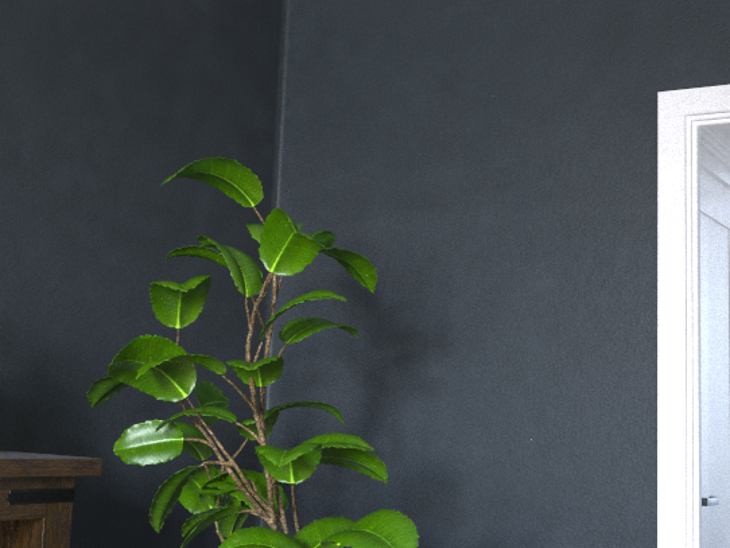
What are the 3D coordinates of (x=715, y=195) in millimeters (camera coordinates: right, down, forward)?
(1148, -258, 3975)

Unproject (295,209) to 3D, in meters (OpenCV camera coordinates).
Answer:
(-0.24, -0.23, 4.17)

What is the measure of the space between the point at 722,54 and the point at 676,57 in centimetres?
13

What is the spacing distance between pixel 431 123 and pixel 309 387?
0.98 m

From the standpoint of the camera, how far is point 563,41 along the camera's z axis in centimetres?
374

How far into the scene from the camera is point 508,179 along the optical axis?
3778 mm

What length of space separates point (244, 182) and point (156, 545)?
1.30 m

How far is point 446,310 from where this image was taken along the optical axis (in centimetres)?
383

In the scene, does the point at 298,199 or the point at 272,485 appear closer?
the point at 272,485

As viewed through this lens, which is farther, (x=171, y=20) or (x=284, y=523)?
(x=171, y=20)

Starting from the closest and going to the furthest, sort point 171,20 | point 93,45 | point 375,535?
point 375,535 → point 93,45 → point 171,20

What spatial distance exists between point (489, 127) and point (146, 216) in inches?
44.4

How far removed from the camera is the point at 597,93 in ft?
12.0

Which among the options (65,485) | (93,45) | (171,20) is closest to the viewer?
(65,485)

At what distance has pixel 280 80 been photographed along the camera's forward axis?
168 inches

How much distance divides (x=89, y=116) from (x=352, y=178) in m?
1.02

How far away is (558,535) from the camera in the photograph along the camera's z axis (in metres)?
3.56

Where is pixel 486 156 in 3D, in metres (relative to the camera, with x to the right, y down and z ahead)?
(0.39, -0.37, 3.83)

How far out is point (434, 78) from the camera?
3.96 metres

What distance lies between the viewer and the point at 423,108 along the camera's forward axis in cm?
396

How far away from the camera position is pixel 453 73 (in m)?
3.92

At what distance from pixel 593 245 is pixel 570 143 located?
33 centimetres
